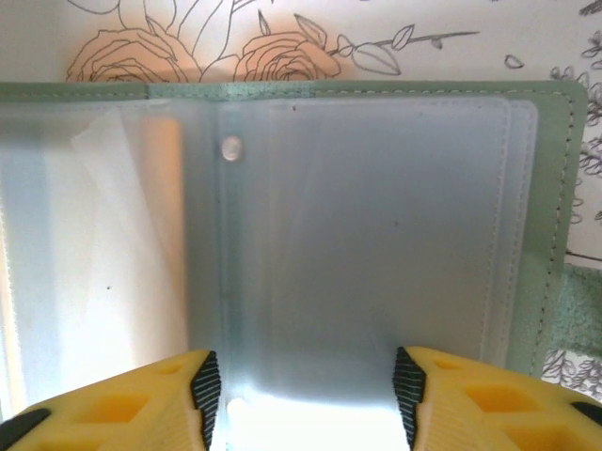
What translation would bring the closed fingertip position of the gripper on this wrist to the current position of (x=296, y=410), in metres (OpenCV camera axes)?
(-0.003, 0.013, 0.003)

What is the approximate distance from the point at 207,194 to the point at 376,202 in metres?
0.04

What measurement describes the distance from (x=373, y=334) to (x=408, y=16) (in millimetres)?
76

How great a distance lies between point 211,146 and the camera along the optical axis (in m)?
0.09

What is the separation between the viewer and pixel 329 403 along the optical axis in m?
0.10

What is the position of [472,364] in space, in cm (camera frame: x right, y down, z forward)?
(3.6, 3.0, 7.8)

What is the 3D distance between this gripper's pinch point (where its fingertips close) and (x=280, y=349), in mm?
8

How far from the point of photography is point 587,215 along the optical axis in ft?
0.28

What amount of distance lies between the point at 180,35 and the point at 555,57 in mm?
88

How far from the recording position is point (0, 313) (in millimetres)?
100

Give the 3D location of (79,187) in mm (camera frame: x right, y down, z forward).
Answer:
(-55, -9, 90)

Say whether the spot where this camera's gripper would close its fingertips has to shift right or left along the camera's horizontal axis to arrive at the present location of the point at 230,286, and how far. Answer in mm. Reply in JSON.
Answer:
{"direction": "left", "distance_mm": 20}

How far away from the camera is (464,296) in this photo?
8.6 centimetres

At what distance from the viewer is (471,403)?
6.2 centimetres

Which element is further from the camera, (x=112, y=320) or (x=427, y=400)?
(x=112, y=320)

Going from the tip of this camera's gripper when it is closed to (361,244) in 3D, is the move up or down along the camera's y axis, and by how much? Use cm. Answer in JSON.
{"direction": "up", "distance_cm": 3.1}

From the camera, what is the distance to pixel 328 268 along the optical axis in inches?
3.45

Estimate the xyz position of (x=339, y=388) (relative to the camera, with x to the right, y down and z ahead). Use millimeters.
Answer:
(9, 42, 94)

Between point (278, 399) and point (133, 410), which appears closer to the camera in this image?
point (133, 410)

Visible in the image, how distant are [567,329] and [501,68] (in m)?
0.07

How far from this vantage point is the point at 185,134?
86 mm

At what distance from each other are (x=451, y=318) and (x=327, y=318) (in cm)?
3.0

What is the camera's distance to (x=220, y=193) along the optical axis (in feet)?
0.29

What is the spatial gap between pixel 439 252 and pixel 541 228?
0.02 m
